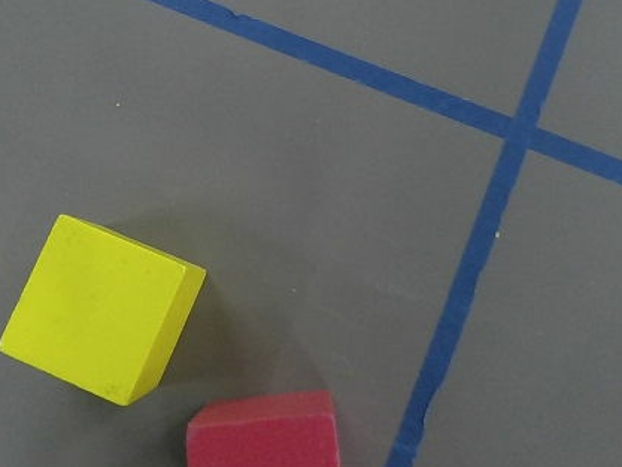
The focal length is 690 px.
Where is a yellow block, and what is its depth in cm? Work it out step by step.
Pixel: (105, 305)
Edges: (70, 383), (132, 241)
Apparent span = √((132 − 70)² + (383 − 241)²) = 155 px
Real span ≈ 4.8 cm
Depth = focal length × real span ÷ apparent span = 690 × 4.8 ÷ 155 = 21.4 cm
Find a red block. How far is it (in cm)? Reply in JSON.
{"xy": [263, 452], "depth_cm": 20.7}
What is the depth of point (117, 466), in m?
0.262
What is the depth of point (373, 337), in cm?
26.6
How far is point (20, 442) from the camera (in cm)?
26.5
